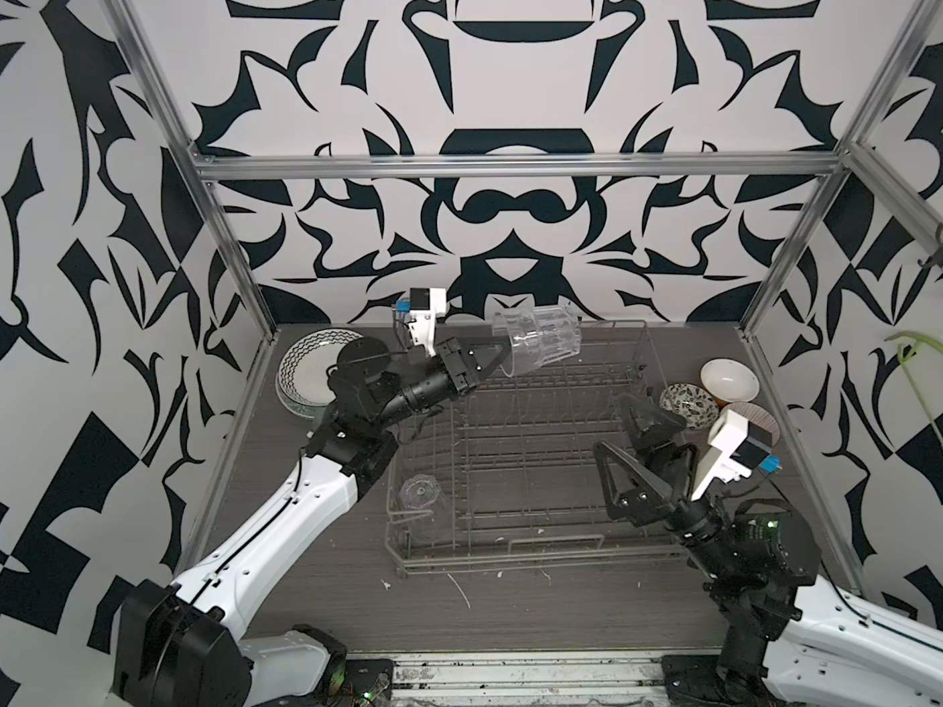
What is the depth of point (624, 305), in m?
1.235
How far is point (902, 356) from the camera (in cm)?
80.1
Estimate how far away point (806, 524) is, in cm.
48.1
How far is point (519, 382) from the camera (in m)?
1.047
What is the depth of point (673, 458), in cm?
56.6
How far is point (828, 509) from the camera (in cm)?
99.8
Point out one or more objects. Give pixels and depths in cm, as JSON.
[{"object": "green plastic hanger", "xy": [919, 336], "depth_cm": 76.1}, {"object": "white orange small bowl", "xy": [722, 377], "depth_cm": 109.0}]
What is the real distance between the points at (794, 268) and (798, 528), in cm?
84.0
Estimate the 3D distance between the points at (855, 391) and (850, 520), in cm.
24.1
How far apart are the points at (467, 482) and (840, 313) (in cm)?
77.6
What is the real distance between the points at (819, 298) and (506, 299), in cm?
66.0
